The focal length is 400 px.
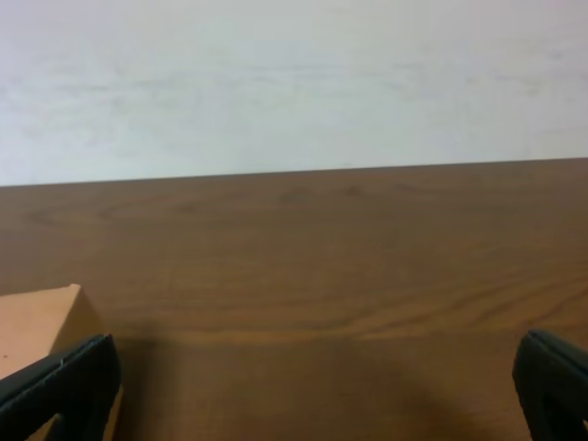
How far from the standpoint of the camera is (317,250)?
438mm

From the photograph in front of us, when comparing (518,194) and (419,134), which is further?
(419,134)

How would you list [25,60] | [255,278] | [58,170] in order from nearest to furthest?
[255,278]
[25,60]
[58,170]

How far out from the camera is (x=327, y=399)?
0.278 meters

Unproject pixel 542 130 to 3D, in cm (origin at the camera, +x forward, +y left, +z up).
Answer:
(60.9, -39.3, 14.2)

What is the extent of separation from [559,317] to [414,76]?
1.225ft

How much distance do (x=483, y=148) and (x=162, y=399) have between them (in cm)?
57.2

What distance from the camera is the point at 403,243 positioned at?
17.42 inches

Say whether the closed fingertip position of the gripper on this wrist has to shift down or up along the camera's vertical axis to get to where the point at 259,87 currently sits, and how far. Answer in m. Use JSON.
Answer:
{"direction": "up", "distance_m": 0.220}

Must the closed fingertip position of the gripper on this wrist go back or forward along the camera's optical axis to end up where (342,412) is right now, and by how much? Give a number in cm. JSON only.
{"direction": "forward", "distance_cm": 17.4}

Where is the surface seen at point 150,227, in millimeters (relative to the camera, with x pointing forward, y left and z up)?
(500, 178, -8)

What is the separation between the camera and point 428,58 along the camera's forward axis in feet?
1.800

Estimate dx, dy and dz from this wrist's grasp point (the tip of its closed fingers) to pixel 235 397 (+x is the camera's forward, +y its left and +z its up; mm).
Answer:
(188, 44, -91)

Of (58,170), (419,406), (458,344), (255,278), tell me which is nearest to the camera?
(419,406)

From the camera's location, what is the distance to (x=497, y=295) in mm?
360

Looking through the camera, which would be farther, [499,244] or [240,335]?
[499,244]

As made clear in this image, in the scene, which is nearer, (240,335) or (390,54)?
(240,335)

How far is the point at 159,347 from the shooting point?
0.328 metres

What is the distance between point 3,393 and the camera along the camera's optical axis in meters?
0.069

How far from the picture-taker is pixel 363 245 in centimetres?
44.4

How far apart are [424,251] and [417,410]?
0.195 metres

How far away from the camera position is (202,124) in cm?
57.5

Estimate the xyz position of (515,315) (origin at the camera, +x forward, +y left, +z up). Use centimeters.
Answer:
(33.7, -19.3, -8.3)

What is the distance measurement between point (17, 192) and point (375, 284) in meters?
0.546

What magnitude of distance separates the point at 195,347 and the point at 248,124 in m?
0.352

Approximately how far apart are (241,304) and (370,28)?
1.311 feet

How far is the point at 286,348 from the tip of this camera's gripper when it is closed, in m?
0.235
